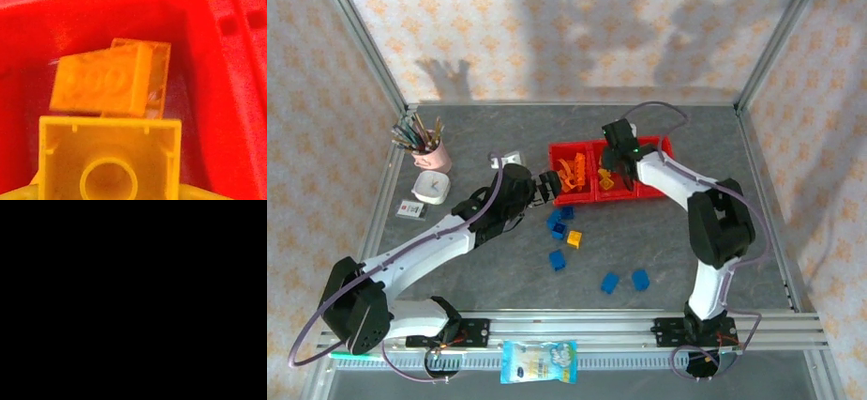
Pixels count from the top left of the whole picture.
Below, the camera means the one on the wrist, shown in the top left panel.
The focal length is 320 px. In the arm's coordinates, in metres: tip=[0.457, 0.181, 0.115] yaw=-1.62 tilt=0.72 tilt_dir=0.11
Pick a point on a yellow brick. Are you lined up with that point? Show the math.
Yellow brick: pixel (110, 188)
Going straight down, the gripper lands at: (110, 198)
Offset right in the picture ≈ 0.002 m
Offset up in the picture ≈ 0.004 m
Picture right, in the arm's axes = (cos(yaw), sin(yaw)) = (cos(-1.62), sin(-1.62)) = (-0.049, -0.999)
Picture up, in the arm's axes = (-sin(yaw), cos(yaw)) = (0.999, -0.049)
Move = offset right * picture right + offset up * picture up = 0.002 * (-0.049, -0.999) + 0.004 * (0.999, -0.049) = (0.004, -0.002) m
Goal = tip + move = (0.457, 0.181) + (0.004, -0.002) = (0.461, 0.179) m
Length of the move = sqrt(0.004^2 + (-0.002)^2) = 0.004 m
Lined up (within 0.02 m)? 0.004 < 0.02, so yes
